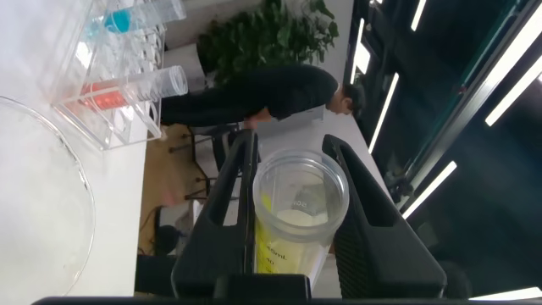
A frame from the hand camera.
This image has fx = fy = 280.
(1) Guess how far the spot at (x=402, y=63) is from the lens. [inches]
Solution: 175.6 inches
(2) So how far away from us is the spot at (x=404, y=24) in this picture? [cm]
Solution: 429.6 centimetres
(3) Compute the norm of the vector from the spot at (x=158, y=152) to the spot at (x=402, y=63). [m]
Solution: 4.066 metres
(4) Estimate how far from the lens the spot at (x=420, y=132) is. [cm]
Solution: 428.4 centimetres
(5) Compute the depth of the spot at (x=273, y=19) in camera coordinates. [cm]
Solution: 282.1 centimetres
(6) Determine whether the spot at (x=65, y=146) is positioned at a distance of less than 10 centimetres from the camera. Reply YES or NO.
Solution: NO
